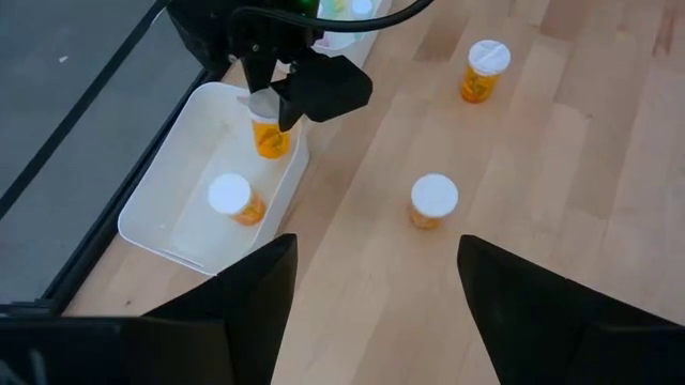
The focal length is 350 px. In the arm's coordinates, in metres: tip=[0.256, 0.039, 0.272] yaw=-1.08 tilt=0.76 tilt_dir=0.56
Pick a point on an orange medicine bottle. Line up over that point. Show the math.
Orange medicine bottle: at (271, 137)
Going straight down, the gripper lands at: (372, 319)
Error right in the image ≈ -0.105 m
Error up in the image ≈ 0.182 m
Image right, in the arm's axes = (cos(yaw), sin(yaw)) = (cos(-1.08), sin(-1.08)) = (0.471, -0.882)
Image up, in the arm's axes = (-sin(yaw), cos(yaw)) = (0.882, 0.471)
Move = error right · image right + error up · image up = -0.105 · (0.471, -0.882) + 0.182 · (0.882, 0.471) = (0.111, 0.178) m
Target = tip + move = (0.256, 0.039) + (0.111, 0.178) = (0.367, 0.217) m
Length of the move = √(0.111² + 0.178²) = 0.210 m
Lined up already (within 0.02 m)? 0.210 ≥ 0.02, so no
